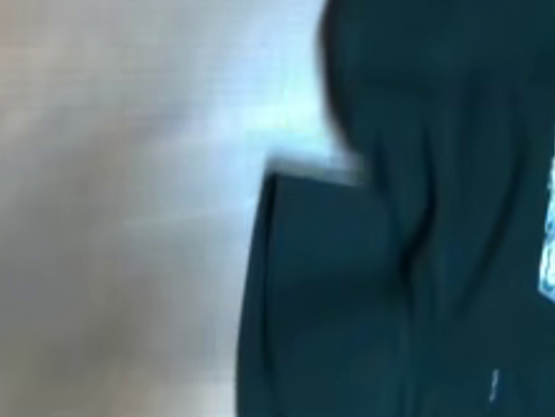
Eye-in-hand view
Prompt: Find the distance between pixel (x=433, y=320) and the camera. Measure in cm.
Response: 38.7 centimeters.

Prompt: Pixel (x=199, y=352) is how far from the camera? Measure in cm.
Response: It's 38.2 centimeters away.

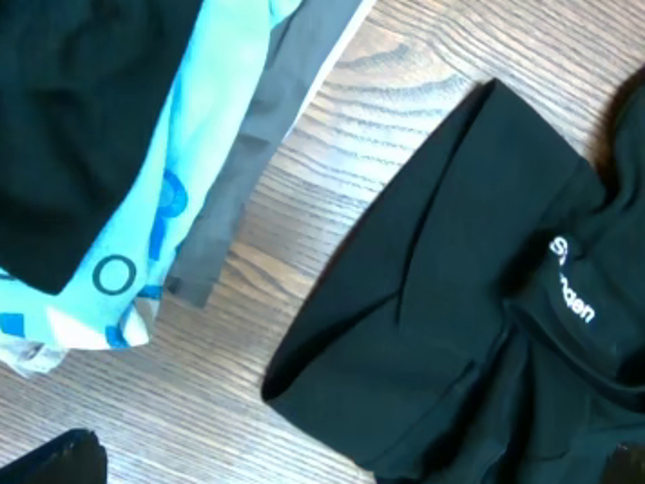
Prompt: Find the distance between pixel (x=392, y=149) and the camera. Measure in cm.
Response: 29.1 centimeters.

Prompt: Pixel (x=500, y=178) is how far from the camera? Measure in cm.
Response: It's 29.0 centimeters away.

